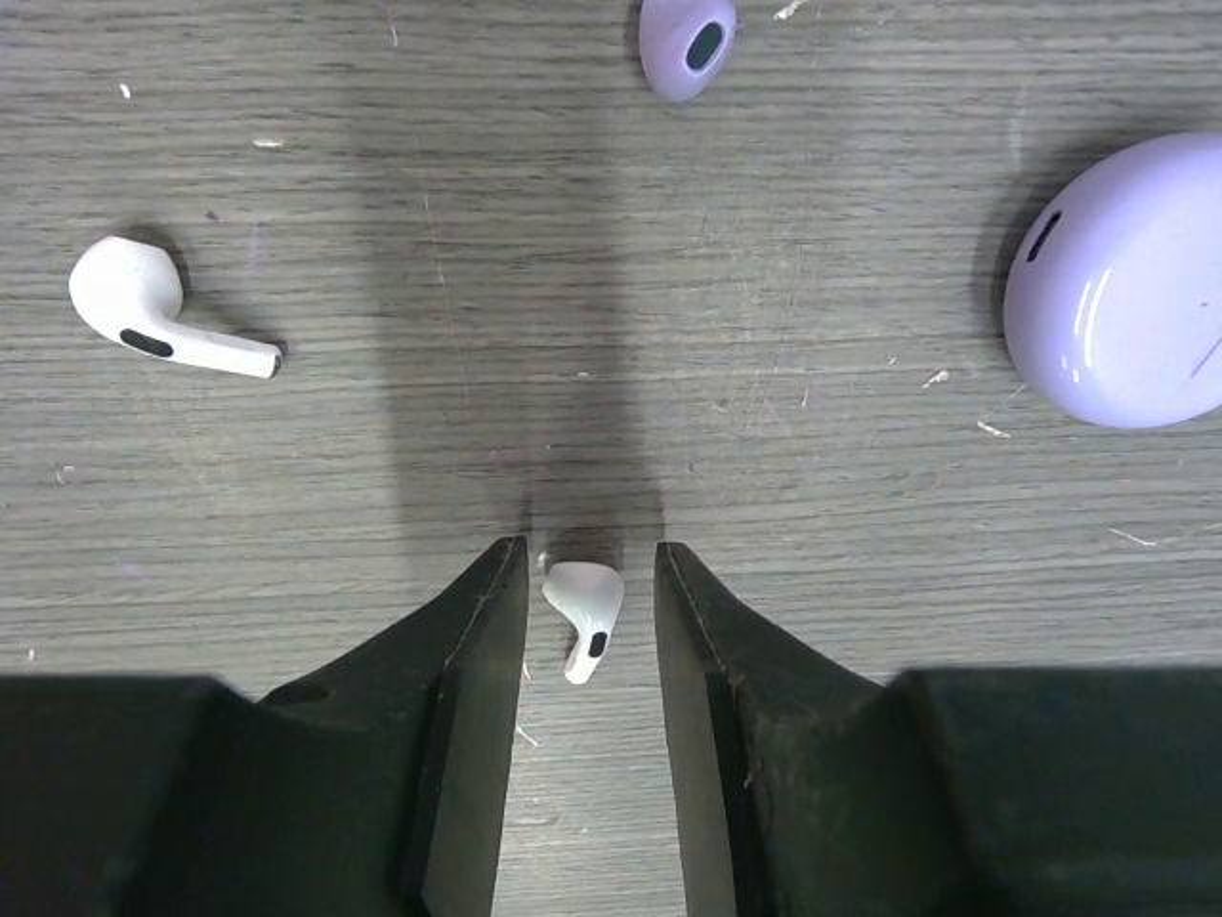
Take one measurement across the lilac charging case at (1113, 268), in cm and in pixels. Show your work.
Real size ≈ 4.5 cm
Edge pixels: (1113, 157), (1113, 425)
Apparent size = 425 - 157 = 268 px
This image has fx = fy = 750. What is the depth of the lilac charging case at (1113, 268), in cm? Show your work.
Depth = focal length * real size / apparent size = 750 * 4.5 / 268 = 12.6 cm
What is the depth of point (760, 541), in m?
0.16
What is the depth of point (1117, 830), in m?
0.03
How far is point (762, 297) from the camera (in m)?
0.14
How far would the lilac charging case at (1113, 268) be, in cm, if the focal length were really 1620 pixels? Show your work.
Depth = focal length * real size / apparent size = 1620 * 4.5 / 268 = 27.2 cm
